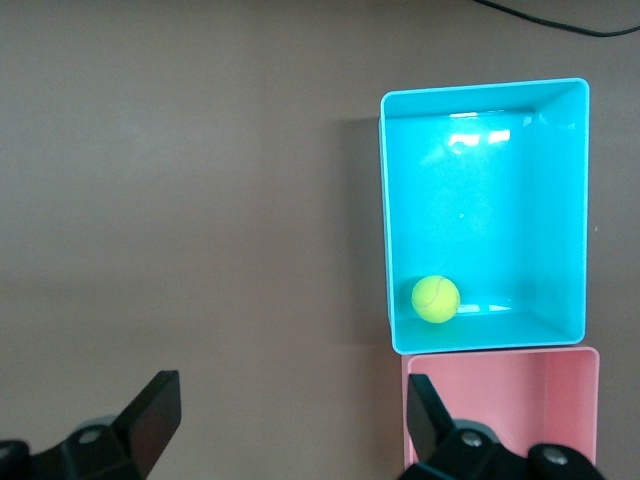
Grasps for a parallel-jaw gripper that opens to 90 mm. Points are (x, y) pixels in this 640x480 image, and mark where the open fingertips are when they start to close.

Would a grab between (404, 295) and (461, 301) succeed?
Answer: Yes

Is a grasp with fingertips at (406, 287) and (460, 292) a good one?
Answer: Yes

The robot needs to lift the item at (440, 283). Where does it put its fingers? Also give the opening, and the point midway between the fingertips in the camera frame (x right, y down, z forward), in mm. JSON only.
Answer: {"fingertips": [[402, 301], [463, 293]], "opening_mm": 88, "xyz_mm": [158, 80, 553]}

